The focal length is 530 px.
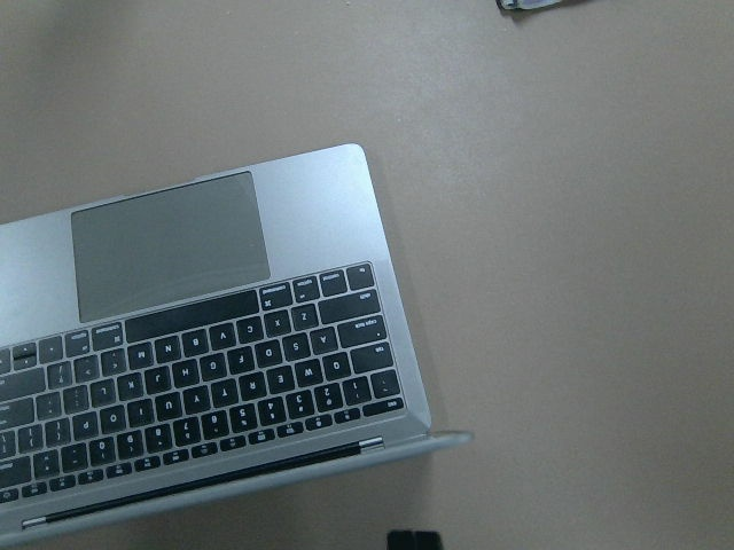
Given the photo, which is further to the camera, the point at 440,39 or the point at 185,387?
the point at 440,39

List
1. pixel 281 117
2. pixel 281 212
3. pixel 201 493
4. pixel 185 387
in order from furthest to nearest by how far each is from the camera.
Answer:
pixel 281 117 > pixel 281 212 > pixel 185 387 > pixel 201 493

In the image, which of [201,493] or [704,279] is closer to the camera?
[201,493]

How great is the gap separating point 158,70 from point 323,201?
18.2 centimetres

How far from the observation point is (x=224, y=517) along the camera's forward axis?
1.116 feet

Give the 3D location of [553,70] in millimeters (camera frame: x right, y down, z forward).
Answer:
(143, -157, 410)

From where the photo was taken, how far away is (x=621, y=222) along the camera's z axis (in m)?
0.376

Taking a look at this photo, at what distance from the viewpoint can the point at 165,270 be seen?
0.375 metres

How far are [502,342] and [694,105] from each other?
0.765 feet

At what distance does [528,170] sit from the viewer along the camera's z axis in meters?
0.390

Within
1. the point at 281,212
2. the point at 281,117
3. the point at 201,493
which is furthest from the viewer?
the point at 281,117

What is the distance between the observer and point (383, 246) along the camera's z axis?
0.371 metres

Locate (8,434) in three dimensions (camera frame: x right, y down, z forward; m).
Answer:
(-0.240, 0.108, 0.352)

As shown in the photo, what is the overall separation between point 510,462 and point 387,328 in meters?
0.117

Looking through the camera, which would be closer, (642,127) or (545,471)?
(545,471)

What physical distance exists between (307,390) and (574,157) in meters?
0.254

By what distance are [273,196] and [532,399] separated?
0.228m

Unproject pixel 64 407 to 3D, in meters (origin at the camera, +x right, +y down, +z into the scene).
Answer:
(-0.203, 0.090, 0.354)

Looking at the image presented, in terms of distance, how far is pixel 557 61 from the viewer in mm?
411

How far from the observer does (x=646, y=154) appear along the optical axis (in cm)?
38.8

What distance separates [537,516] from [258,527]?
17.6 centimetres

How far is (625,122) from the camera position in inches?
15.57

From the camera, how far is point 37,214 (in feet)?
1.314
